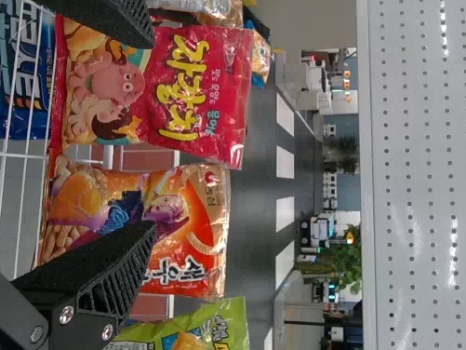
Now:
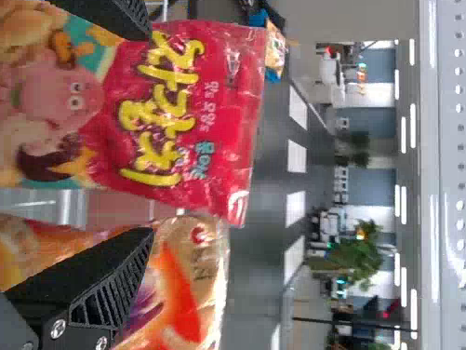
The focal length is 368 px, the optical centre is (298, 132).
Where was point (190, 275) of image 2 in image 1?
[205, 202]
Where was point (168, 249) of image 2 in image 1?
[190, 184]
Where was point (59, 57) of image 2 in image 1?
[115, 56]
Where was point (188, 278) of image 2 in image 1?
[203, 204]
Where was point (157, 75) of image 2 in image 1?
[179, 67]
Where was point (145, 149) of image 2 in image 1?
[174, 116]
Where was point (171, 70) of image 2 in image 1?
[188, 62]
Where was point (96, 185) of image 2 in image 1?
[143, 141]
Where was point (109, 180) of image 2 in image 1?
[151, 137]
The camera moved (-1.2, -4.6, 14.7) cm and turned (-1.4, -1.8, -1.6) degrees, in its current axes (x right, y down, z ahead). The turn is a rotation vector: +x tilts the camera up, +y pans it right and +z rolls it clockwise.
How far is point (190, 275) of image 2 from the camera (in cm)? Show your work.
Match in image 1: (205, 202)
Lens distortion: small
Corrected for the turn = (205, 202) rotated by (1.4, 1.8, 1.6) degrees = (216, 190)
Shift in y = 190 - 275 = -85 px
Pixels from centre = 190 - 132 = 58 px
Depth = (focal length * move down - pixels from centre * move ahead) / shift = (368 * (-4.6) - 58 * 14.7) / (-85) = (-1692.8 - 852.6) / (-85) = -2545.4 / (-85) = 29.9 cm
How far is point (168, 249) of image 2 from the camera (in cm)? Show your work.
Match in image 1: (190, 184)
Lens distortion: small
Corrected for the turn = (190, 184) rotated by (1.4, 1.8, 1.6) degrees = (201, 172)
Shift in y = 172 - 249 = -77 px
Pixels from centre = 172 - 132 = 40 px
Depth = (focal length * move down - pixels from centre * move ahead) / shift = (368 * (-4.6) - 40 * 14.7) / (-77) = (-1692.8 - 588) / (-77) = -2280.8 / (-77) = 29.6 cm
